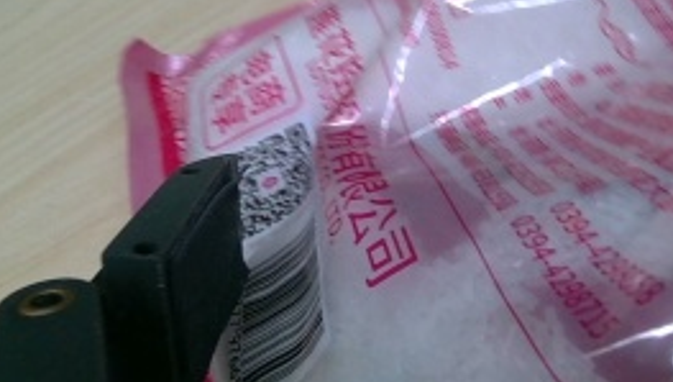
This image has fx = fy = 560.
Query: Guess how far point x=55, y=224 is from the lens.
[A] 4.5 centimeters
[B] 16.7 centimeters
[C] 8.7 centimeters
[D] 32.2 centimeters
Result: [B]
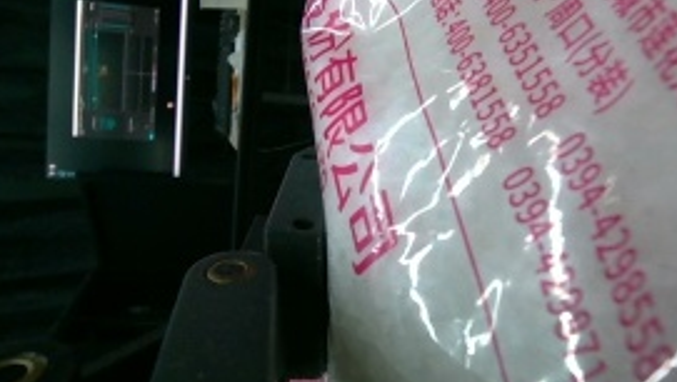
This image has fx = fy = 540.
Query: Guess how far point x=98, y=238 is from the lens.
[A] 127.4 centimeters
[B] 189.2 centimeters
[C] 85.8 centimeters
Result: [B]
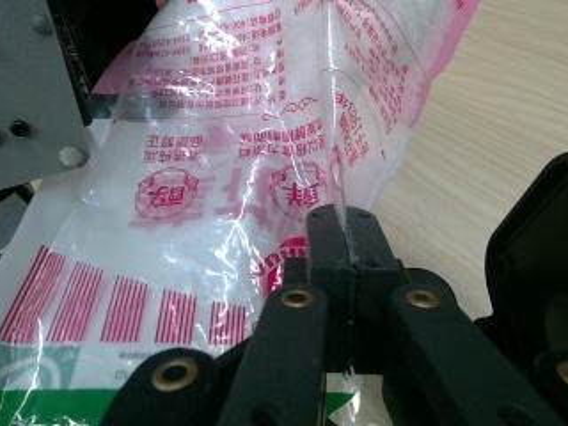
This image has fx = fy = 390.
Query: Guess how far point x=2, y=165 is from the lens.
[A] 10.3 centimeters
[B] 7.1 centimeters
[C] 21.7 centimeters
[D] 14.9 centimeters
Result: [A]
